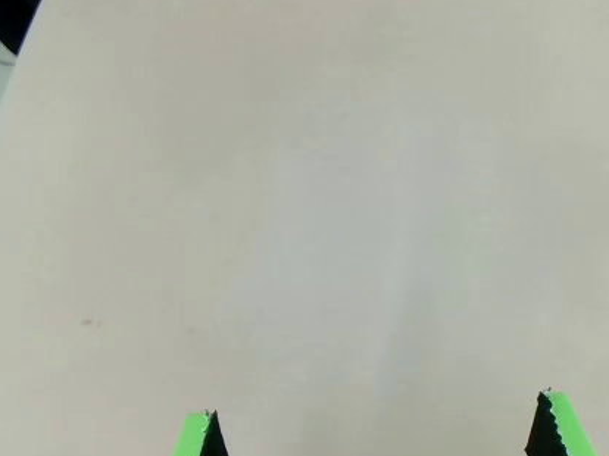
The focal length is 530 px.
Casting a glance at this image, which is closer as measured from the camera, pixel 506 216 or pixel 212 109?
pixel 506 216

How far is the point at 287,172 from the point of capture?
1.319 ft

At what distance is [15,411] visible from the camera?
401 mm

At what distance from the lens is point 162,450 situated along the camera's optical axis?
37.3 cm

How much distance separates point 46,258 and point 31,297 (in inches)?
1.44

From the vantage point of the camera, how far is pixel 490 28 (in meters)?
0.403

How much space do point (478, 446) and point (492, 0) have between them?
357 millimetres

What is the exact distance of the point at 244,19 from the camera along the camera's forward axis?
44.0cm

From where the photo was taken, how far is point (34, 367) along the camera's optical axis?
1.331ft

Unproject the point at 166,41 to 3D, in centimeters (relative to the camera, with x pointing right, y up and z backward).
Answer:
(-12.3, 16.7, -44.8)

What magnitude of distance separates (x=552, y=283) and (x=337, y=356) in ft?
0.537

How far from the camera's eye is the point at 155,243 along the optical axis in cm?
40.8

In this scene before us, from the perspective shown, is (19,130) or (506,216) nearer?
(506,216)

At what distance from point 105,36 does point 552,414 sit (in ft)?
1.600

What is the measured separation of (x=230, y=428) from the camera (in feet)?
1.208

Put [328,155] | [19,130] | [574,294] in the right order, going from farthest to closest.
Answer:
[19,130], [328,155], [574,294]

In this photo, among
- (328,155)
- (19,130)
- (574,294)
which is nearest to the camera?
(574,294)

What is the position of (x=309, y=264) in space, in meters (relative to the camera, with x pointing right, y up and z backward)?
(0.004, -0.026, -0.384)

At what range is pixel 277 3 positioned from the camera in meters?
0.438

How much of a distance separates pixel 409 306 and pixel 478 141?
135 millimetres

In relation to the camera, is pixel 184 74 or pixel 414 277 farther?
pixel 184 74

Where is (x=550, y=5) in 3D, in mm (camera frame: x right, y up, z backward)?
(205, 197, -400)

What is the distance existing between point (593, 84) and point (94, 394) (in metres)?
0.472
